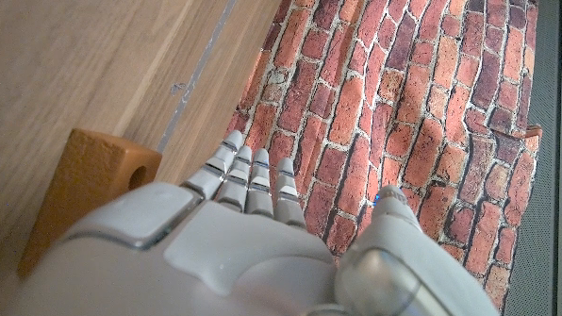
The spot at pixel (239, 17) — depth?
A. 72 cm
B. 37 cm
B.
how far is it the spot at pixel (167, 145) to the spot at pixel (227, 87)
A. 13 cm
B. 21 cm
B.
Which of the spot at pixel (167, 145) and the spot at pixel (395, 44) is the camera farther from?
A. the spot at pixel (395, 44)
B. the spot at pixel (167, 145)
A.
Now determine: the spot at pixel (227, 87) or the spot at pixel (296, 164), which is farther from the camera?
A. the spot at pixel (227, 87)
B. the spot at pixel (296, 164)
B.
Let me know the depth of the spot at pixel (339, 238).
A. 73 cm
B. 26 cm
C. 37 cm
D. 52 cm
D.
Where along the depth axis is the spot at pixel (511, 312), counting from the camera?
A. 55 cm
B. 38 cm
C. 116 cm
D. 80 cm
A.
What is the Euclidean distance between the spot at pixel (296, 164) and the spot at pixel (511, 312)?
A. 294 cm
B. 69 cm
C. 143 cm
B.
